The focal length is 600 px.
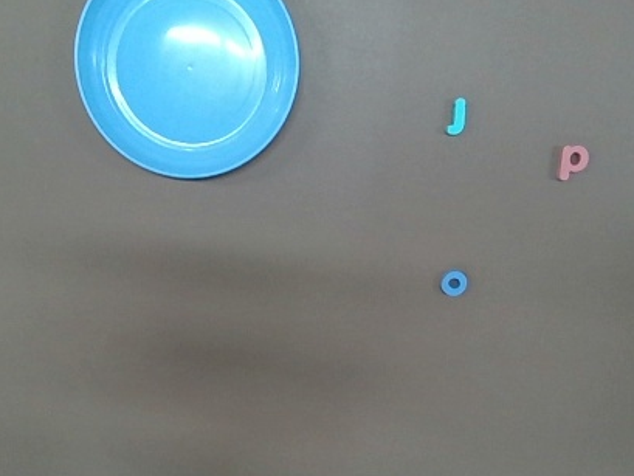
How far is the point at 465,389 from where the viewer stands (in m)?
0.624

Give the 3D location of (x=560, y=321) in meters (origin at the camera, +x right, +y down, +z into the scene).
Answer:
(0.243, 0.085, 0.617)

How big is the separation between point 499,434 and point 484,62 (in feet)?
1.230

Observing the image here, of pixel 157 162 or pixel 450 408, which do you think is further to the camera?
pixel 450 408

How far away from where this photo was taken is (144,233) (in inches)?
22.73

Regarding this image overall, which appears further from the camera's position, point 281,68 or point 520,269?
point 520,269

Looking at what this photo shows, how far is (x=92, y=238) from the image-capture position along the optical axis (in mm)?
575

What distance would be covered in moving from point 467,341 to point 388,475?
0.168 metres

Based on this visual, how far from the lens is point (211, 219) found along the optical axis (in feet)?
1.899

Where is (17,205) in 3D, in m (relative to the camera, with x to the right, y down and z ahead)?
(-0.291, -0.032, 0.566)

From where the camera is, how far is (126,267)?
582 mm

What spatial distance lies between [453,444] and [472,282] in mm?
176

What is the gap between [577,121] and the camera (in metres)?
0.583

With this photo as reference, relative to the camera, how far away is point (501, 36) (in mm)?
566

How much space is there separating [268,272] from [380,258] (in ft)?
0.361

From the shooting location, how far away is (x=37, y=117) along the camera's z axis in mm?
552

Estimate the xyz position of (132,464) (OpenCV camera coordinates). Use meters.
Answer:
(-0.199, 0.244, 0.620)

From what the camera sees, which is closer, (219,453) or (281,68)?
(281,68)

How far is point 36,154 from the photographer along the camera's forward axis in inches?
21.98

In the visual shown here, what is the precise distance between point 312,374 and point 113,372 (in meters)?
0.205

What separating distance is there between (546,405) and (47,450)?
53.1cm
